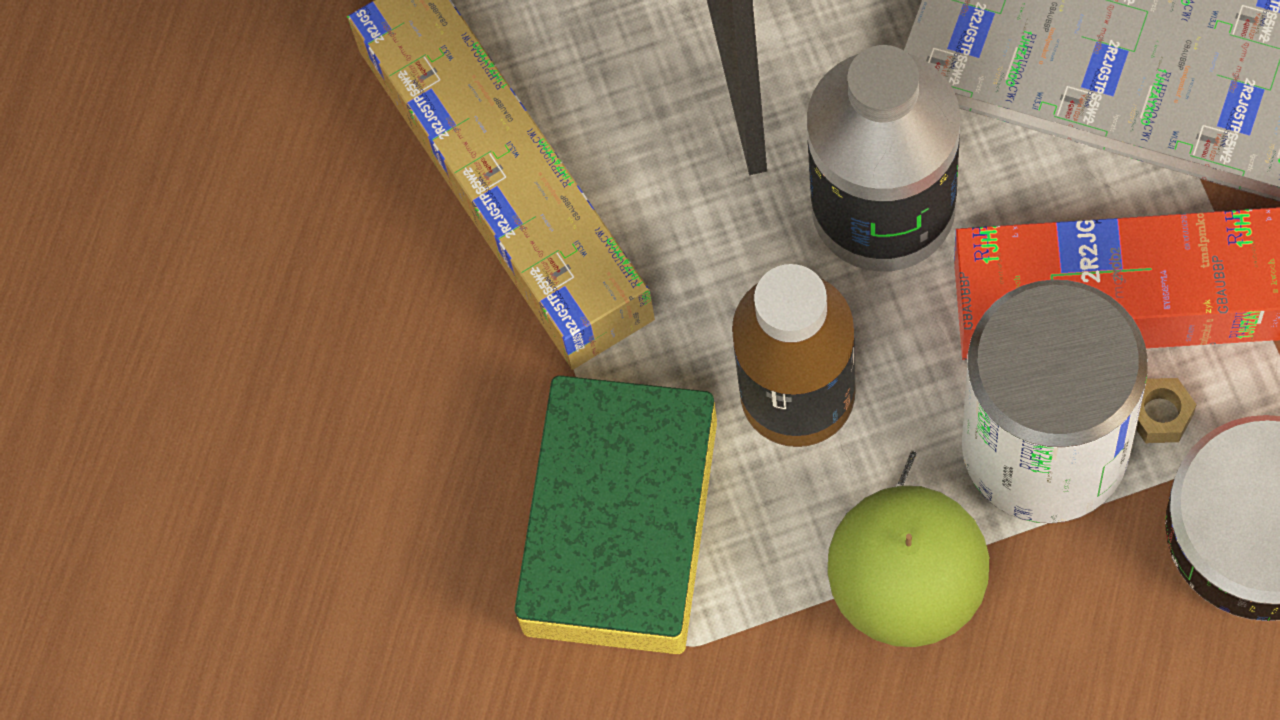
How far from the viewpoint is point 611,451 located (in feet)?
4.474

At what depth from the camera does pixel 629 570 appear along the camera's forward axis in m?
1.344

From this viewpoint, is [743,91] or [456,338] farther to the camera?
[456,338]

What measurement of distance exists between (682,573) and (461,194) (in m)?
0.213

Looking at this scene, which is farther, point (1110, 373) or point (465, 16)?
point (465, 16)

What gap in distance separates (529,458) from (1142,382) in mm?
286

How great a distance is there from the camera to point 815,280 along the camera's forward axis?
4.260 ft

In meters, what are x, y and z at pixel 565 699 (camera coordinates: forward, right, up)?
(1.361, -0.033, -0.148)

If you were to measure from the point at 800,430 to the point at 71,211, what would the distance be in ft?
1.193

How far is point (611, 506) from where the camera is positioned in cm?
135.5

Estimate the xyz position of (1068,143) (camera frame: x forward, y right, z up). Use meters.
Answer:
(1.437, 0.198, 0.100)

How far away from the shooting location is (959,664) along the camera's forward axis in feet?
4.440

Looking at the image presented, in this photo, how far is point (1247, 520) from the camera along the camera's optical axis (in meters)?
1.330

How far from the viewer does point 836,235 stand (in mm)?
1403

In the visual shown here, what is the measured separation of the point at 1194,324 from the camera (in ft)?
4.502

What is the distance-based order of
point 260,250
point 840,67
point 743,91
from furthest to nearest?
point 260,250 > point 840,67 > point 743,91

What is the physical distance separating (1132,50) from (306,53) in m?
0.389
